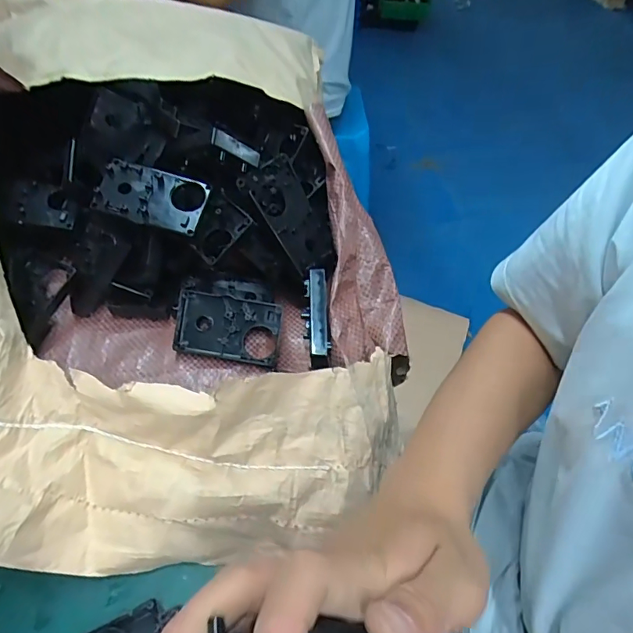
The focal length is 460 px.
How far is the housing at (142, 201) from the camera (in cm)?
43.3
